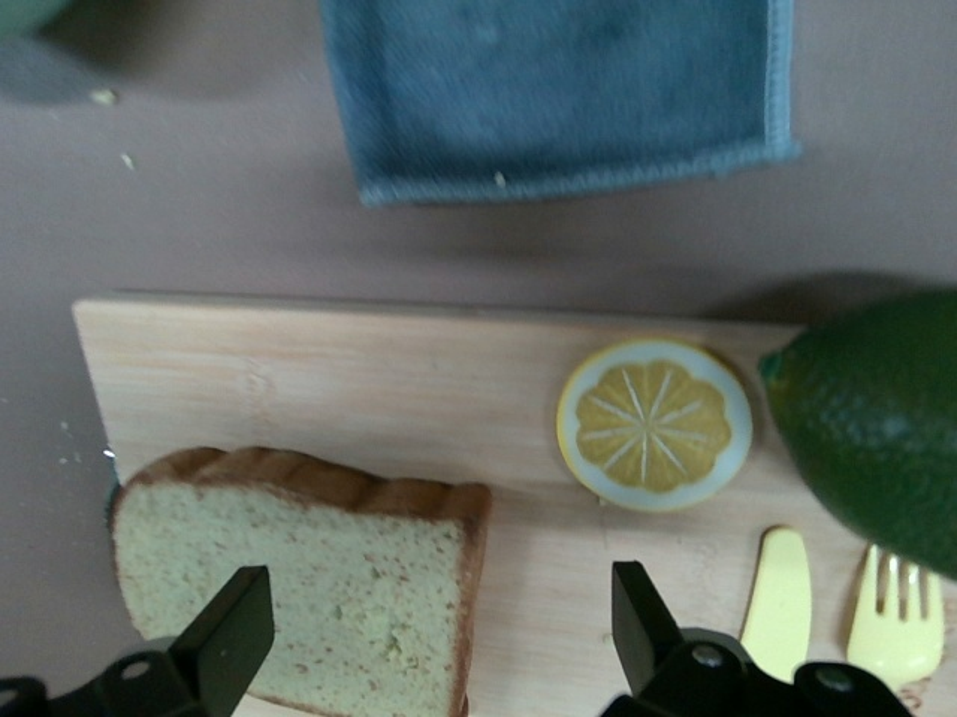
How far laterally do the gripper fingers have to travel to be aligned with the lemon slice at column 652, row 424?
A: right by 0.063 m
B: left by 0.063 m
A
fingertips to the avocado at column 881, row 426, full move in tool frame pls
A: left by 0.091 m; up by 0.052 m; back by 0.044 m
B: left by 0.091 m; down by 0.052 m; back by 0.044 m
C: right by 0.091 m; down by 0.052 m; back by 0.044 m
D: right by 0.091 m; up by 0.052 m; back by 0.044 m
D
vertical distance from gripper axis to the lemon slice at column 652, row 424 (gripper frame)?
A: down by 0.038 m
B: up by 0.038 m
B
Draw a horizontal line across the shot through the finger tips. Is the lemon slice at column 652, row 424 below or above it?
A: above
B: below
A
